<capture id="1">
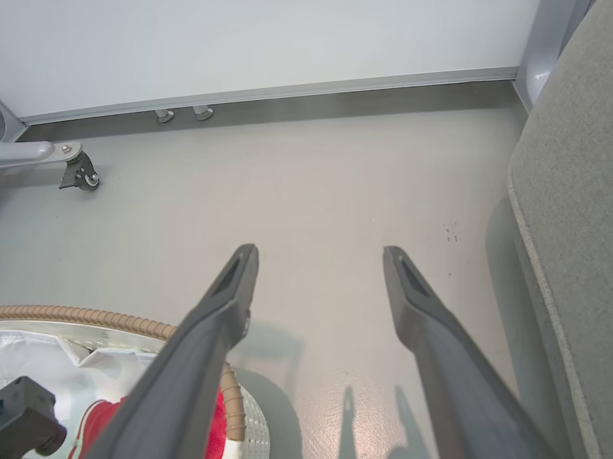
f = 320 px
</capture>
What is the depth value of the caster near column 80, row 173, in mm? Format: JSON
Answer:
{"result_mm": 535}
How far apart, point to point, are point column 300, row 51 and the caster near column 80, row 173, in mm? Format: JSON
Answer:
{"result_mm": 423}
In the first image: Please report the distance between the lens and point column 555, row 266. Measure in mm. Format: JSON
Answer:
{"result_mm": 210}
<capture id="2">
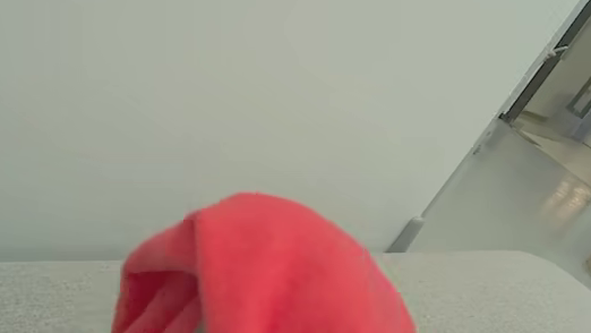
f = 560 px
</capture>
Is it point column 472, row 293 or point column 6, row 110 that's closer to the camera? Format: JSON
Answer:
{"result": "point column 6, row 110"}
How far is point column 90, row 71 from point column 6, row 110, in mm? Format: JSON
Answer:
{"result_mm": 94}
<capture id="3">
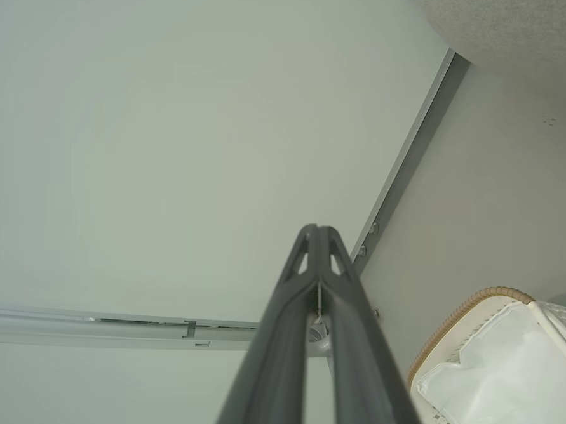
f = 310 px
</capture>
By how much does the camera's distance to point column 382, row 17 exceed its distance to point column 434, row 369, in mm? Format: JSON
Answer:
{"result_mm": 110}
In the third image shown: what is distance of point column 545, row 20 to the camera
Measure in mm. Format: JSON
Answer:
{"result_mm": 189}
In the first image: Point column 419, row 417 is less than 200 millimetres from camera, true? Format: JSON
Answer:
{"result": false}
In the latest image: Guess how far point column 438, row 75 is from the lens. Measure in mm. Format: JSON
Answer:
{"result_mm": 640}
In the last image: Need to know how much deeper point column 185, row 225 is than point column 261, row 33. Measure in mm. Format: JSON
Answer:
{"result_mm": 210}
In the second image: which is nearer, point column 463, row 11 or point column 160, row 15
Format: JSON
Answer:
{"result": "point column 160, row 15"}
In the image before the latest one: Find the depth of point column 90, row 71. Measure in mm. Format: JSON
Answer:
{"result_mm": 579}
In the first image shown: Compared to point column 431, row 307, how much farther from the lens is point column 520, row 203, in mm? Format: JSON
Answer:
{"result_mm": 182}
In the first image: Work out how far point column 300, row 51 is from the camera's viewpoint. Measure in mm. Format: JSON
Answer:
{"result_mm": 467}
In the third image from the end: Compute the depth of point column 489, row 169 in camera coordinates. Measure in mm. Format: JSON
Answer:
{"result_mm": 440}
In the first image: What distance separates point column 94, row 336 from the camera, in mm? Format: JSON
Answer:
{"result_mm": 261}
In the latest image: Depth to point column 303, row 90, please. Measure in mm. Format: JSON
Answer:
{"result_mm": 639}
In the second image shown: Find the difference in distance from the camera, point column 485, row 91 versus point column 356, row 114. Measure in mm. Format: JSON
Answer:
{"result_mm": 154}
